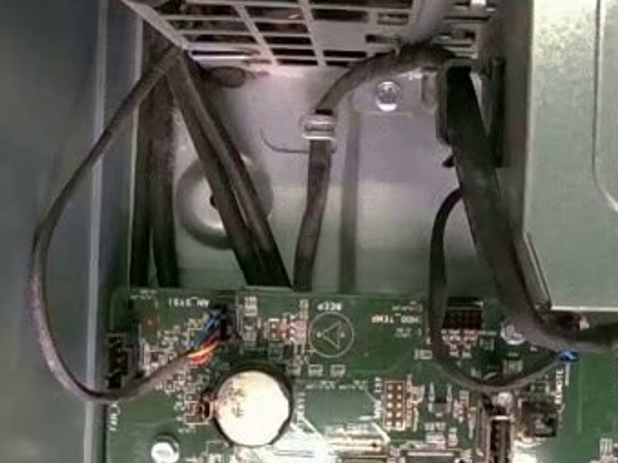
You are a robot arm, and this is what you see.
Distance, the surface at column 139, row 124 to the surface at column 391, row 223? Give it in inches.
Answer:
3.1
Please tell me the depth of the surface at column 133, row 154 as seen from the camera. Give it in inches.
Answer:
8.5
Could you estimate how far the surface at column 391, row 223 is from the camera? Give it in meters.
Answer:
0.212
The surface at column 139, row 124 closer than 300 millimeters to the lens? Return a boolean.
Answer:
True
